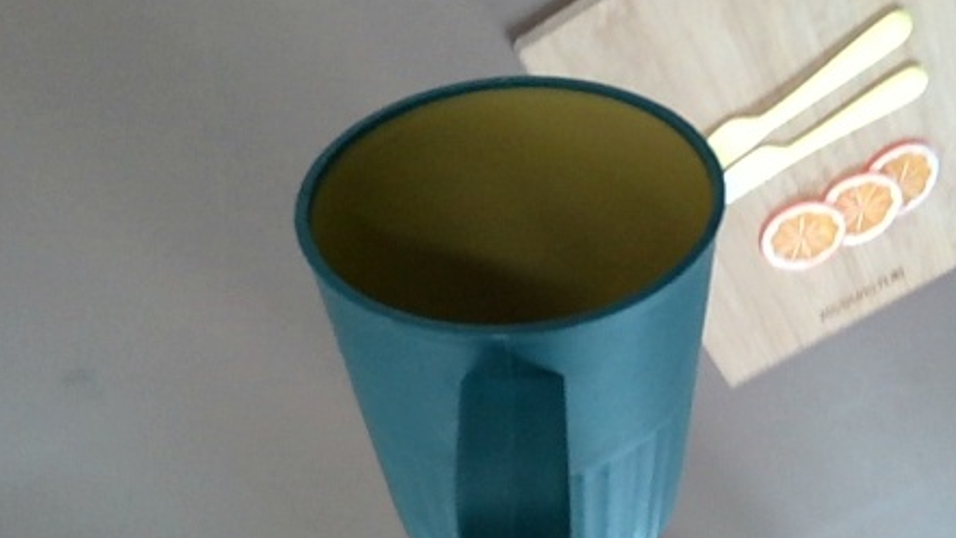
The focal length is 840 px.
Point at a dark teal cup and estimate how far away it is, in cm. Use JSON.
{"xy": [510, 231], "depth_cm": 20.8}
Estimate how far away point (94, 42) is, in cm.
42.4
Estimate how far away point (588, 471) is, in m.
0.15
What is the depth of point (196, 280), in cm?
52.3
